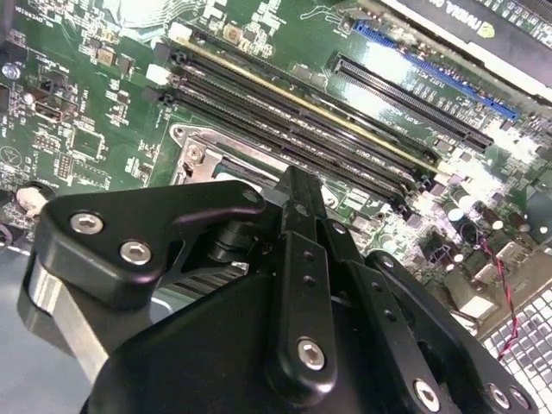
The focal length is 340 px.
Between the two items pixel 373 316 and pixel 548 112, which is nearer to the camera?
pixel 373 316

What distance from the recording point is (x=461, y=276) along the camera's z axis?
0.216 m

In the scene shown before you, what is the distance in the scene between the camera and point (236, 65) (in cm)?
16.6

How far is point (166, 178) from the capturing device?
0.202 meters

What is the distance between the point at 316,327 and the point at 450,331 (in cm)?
5.1

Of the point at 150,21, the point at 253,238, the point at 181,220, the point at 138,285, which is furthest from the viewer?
the point at 150,21

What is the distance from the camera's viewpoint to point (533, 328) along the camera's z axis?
0.184 m

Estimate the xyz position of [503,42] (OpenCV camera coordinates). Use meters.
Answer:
(0.065, -0.046, 0.096)

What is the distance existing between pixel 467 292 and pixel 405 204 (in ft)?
0.235

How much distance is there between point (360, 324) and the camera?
87 millimetres

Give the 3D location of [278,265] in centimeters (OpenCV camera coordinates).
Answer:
(0.1, 1.6, 9.3)

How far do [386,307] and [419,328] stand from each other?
0.024 m

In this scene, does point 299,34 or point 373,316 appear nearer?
point 373,316

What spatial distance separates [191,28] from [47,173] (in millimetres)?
125

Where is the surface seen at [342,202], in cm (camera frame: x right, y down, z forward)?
(4.1, -0.1, 20.4)

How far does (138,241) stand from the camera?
0.248 ft

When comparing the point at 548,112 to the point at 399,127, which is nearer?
the point at 548,112

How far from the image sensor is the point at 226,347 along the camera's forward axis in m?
0.067

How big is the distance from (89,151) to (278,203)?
0.130 meters

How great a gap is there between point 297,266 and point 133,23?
0.145 meters

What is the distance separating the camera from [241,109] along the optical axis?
6.92 inches

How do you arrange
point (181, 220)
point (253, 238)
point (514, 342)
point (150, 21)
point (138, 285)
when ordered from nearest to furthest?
point (138, 285)
point (181, 220)
point (253, 238)
point (150, 21)
point (514, 342)

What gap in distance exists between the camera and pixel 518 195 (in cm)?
19.7
